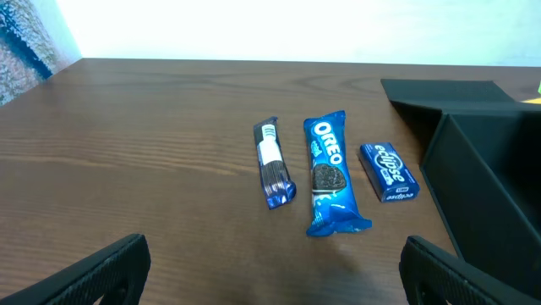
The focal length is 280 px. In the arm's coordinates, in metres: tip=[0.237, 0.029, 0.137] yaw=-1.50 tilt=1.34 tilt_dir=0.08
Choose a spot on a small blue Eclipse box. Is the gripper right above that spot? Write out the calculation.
Small blue Eclipse box: pixel (395, 185)
Going straight down, the gripper lands: below the picture
Error right in the picture ≈ 0.125 m
Error up in the picture ≈ 0.149 m
Picture right, in the arm's axes = (cos(yaw), sin(yaw)) = (cos(-1.50), sin(-1.50)) = (0.071, -0.997)
Picture up, in the arm's axes = (-sin(yaw), cos(yaw)) = (0.997, 0.071)
Move = error right · picture right + error up · picture up = 0.125 · (0.071, -0.997) + 0.149 · (0.997, 0.071) = (0.157, -0.114) m
Goal = tip + move = (0.237, 0.029) + (0.157, -0.114) = (0.394, -0.085) m
Distance to move = √(0.157² + (-0.114)²) = 0.194 m
Lined up (within 0.02 m)? 0.194 ≥ 0.02, so no
